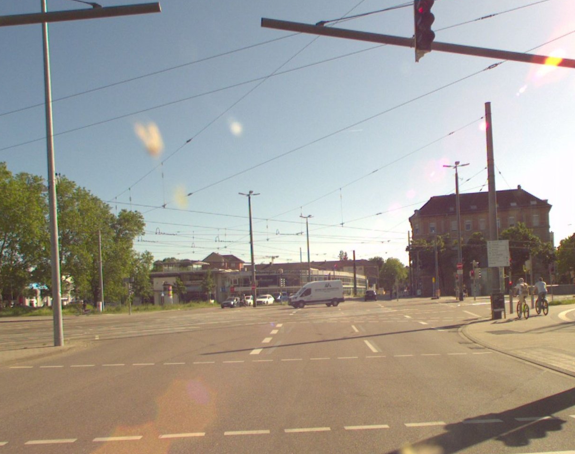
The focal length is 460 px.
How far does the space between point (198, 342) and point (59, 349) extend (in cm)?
422

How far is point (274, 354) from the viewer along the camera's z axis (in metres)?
11.6

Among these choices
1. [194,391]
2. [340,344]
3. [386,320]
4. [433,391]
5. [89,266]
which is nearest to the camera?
[433,391]

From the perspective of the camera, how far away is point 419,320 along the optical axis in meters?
22.3

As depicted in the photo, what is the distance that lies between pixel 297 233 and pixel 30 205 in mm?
41630

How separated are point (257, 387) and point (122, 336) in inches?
492

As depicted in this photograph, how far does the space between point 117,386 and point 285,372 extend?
310 cm

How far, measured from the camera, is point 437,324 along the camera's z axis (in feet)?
64.9

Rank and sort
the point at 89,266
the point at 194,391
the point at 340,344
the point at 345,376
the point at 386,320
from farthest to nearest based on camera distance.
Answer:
the point at 89,266, the point at 386,320, the point at 340,344, the point at 345,376, the point at 194,391

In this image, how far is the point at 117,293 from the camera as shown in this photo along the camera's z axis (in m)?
79.6

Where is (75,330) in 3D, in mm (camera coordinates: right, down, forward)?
(-10849, 5318, 23438)

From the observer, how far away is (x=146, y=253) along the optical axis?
80.5 meters

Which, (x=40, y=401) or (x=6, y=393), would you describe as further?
(x=6, y=393)

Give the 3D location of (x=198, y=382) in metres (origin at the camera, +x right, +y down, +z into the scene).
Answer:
(-1.59, 2.75, 7.96)

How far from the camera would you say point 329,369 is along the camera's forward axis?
29.6ft

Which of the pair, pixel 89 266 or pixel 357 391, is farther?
pixel 89 266

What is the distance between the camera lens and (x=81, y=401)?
21.8 feet

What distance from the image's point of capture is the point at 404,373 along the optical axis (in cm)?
830

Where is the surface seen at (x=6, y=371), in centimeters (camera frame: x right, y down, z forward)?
(-611, 313, 989)

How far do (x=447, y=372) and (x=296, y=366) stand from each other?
124 inches

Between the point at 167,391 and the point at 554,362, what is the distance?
7.66 meters

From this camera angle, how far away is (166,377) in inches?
340

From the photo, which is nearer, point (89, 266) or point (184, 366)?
point (184, 366)
